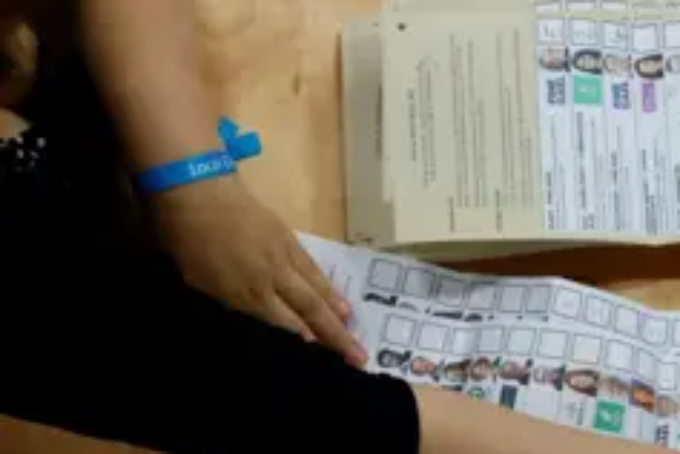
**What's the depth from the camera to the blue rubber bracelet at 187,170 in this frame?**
About 1.54 meters from the camera.

